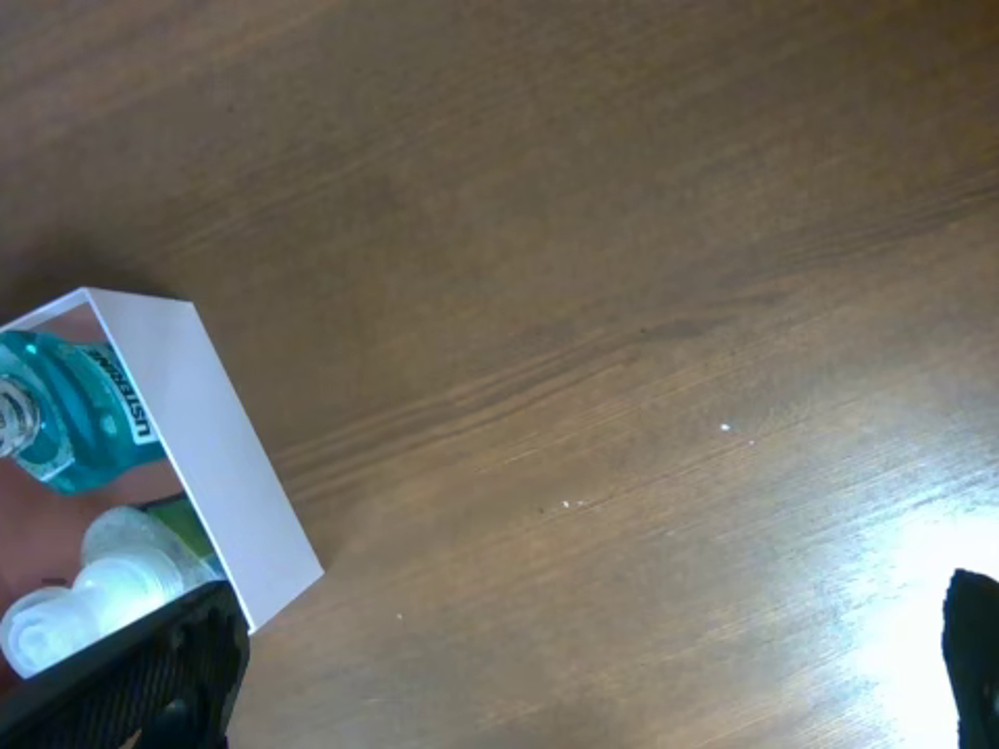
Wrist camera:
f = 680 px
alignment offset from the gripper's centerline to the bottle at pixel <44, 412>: 22.5 cm to the left, then 6.3 cm down.
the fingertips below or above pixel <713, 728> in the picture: Above.
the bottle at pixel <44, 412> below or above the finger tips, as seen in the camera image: Above.
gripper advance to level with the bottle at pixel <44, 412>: 17.9 cm.
